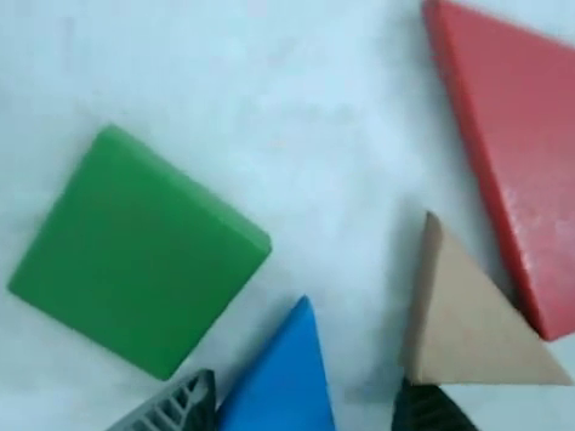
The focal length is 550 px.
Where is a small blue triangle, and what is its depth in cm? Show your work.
Pixel: (283, 397)
Edges: (218, 414), (328, 392)
Span in pixels = √((328 - 218)² + (414 - 392)²) = 112 px
Actual span ≈ 2.4 cm
Distance = focal length × actual span / span in pixels = 550 × 2.4 / 112 = 11.8 cm
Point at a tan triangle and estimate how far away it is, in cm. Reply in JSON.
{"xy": [467, 325], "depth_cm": 11.0}
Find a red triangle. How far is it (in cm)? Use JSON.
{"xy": [551, 179], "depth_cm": 10.1}
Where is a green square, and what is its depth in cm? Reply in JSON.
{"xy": [138, 251], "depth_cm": 10.4}
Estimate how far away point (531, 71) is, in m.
0.095
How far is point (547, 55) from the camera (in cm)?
9.4
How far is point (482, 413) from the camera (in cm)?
13.0
